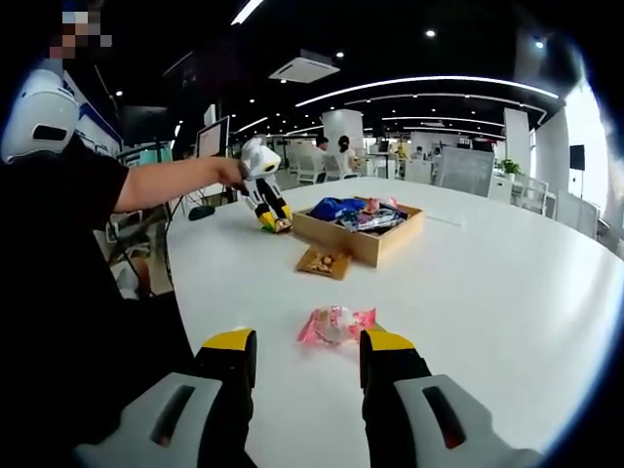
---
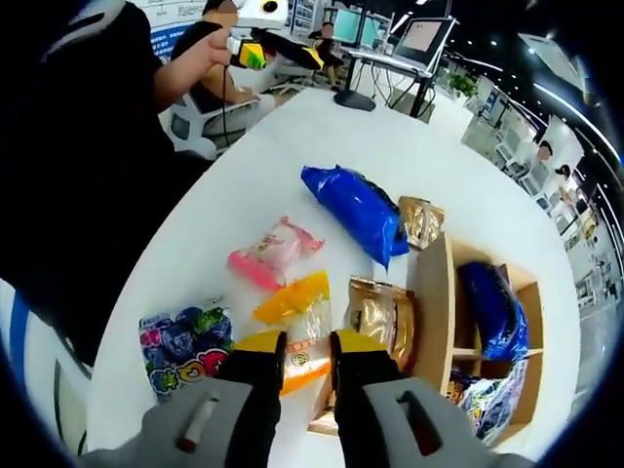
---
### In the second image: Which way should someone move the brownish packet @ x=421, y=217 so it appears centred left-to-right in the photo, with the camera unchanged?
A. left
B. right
A

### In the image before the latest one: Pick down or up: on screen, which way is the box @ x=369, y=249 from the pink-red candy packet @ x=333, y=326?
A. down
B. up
B

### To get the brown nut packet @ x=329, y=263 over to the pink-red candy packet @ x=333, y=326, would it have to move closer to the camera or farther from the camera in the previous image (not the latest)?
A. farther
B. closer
B

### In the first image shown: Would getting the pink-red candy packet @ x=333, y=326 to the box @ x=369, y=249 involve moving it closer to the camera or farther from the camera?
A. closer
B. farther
B

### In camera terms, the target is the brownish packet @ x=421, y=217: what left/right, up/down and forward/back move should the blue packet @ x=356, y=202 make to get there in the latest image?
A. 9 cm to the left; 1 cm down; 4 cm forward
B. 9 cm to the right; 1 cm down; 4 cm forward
B

